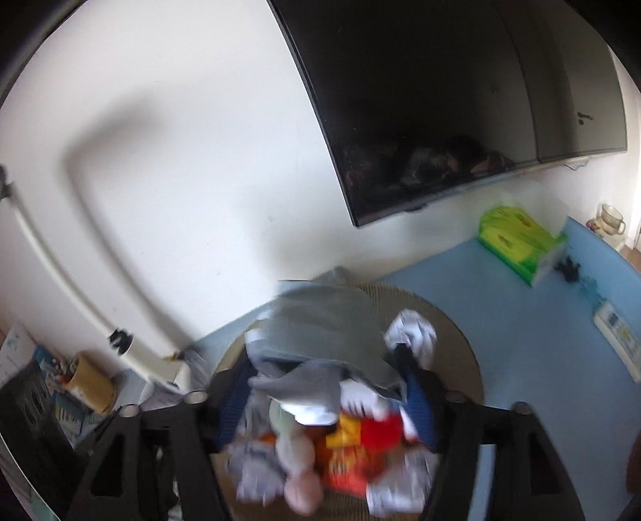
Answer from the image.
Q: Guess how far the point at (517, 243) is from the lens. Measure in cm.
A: 27.0 centimetres
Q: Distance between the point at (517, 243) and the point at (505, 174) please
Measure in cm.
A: 12.4 centimetres
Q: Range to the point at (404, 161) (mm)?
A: 179 millimetres
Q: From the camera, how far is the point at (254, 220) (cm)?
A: 28.8 centimetres
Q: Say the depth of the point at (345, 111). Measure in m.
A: 0.148 metres
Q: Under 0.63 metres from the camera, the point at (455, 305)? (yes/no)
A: Yes
